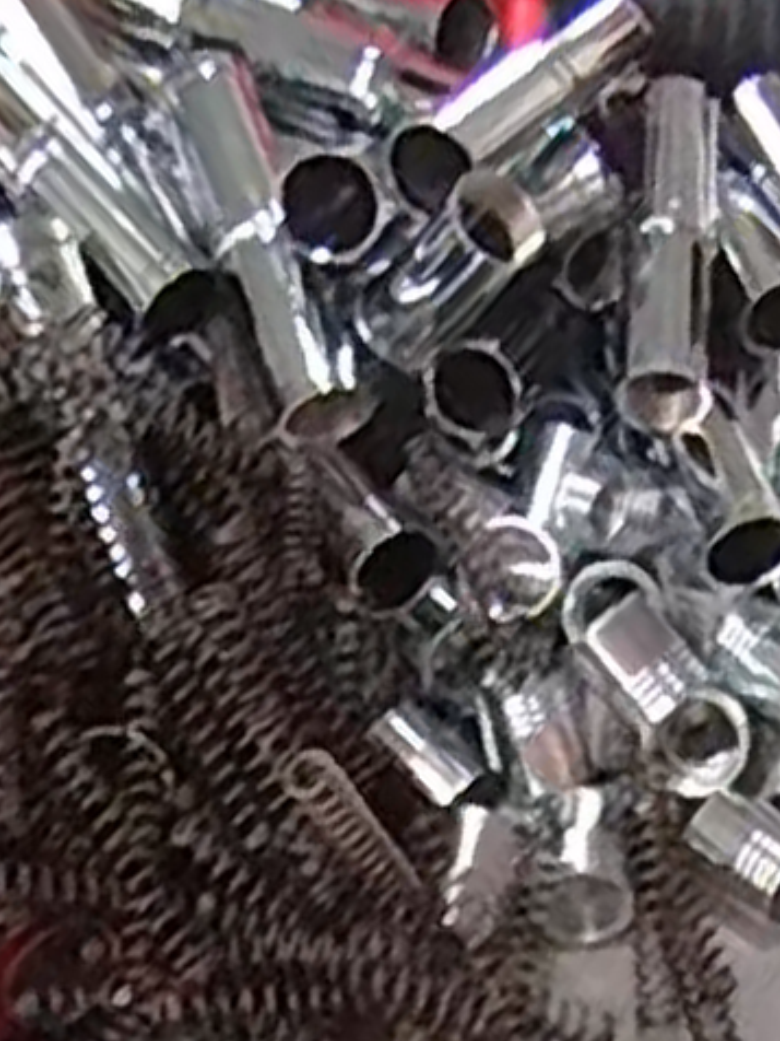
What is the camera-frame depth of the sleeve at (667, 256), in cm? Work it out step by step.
Edges: (676, 75), (662, 439)
True span parallel to the image plane ≈ 11.3 cm
Span in pixels = √((676 − 662)² + (439 − 75)²) = 364 px
Focal length ≈ 1680 px
Distance = focal length × true span / span in pixels = 1680 × 11.3 / 364 = 52.2 cm
